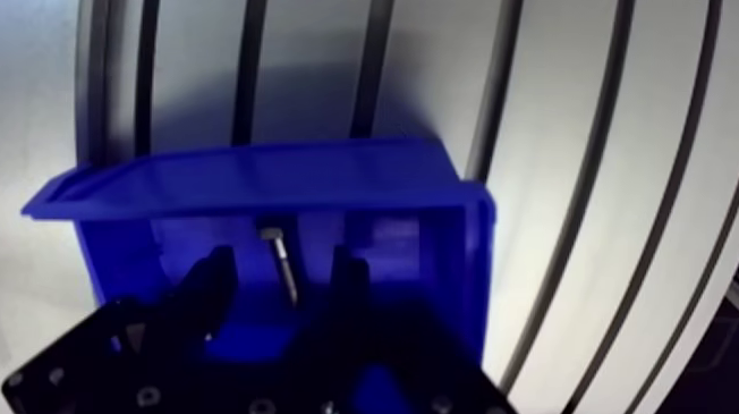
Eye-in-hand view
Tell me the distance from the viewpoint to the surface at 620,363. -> around 21.0 cm
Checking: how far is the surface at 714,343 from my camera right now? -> around 131.3 cm
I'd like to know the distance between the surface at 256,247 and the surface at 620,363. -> around 21.0 cm
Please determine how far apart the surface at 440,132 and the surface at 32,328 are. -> around 27.8 cm
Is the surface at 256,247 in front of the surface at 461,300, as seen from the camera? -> no
